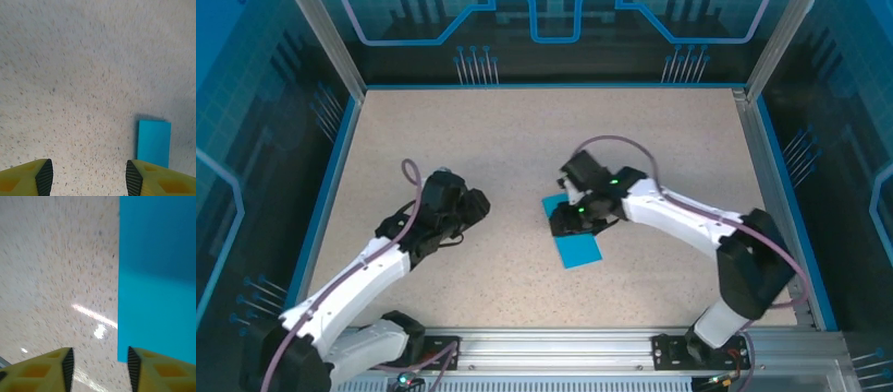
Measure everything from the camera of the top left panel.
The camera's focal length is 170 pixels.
Query: What's the spacing between the jaw tips and the paper located at [153, 142]? Measure in inches. Format: JSON
Result: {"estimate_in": 9.0}
